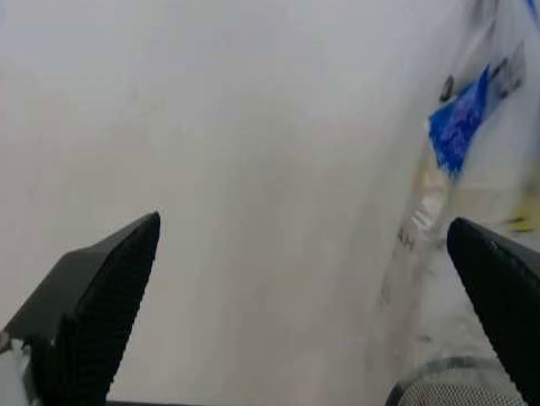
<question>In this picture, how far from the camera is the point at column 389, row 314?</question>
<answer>21.5 inches</answer>
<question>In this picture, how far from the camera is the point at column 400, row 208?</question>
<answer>19.9 inches</answer>
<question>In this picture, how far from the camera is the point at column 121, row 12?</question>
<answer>17.7 inches</answer>
